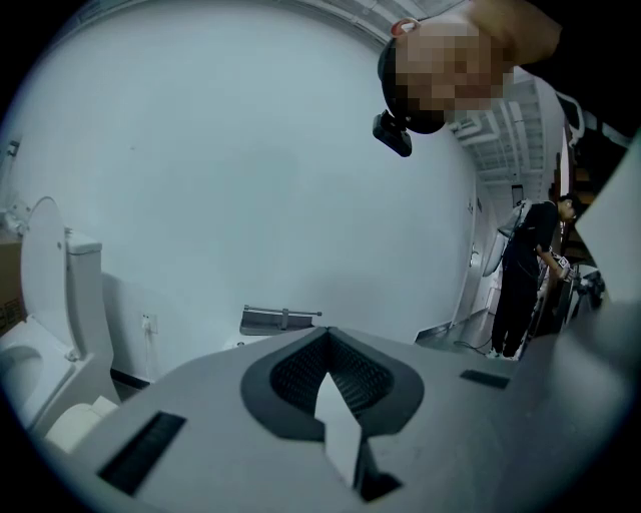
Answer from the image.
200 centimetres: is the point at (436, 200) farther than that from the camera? No.
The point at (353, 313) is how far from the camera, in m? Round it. 0.71 metres or so.
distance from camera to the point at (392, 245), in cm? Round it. Maybe 77 centimetres.
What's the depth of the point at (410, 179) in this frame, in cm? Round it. Approximately 79 centimetres.
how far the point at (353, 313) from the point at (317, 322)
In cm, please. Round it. My estimate is 18 centimetres.
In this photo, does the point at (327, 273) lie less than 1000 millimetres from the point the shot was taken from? Yes.
